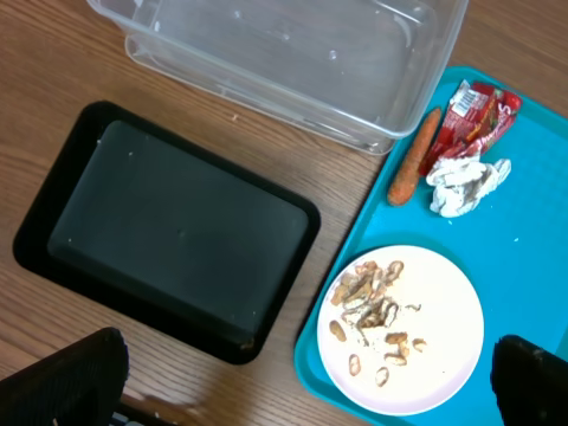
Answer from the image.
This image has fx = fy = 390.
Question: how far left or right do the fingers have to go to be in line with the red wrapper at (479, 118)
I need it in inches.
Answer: Measured left/right from the fingertips, the red wrapper at (479, 118) sits 7.6 in right.

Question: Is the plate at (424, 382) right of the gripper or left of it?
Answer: Aligning the TCP with the plate at (424, 382) requires a shift to the right.

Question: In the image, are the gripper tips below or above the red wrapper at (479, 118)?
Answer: The gripper tips appear below the red wrapper at (479, 118) in the image.

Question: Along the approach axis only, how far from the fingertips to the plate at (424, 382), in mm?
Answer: For the fingertips to be even with the plate at (424, 382), the arm must advance 235 mm.

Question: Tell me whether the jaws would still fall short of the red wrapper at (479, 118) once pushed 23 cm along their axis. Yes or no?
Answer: Yes.

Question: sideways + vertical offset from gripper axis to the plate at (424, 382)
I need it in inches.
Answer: Aligning the claw with the plate at (424, 382) in the gripper's frame takes 5.1 in right and 11.5 in down.

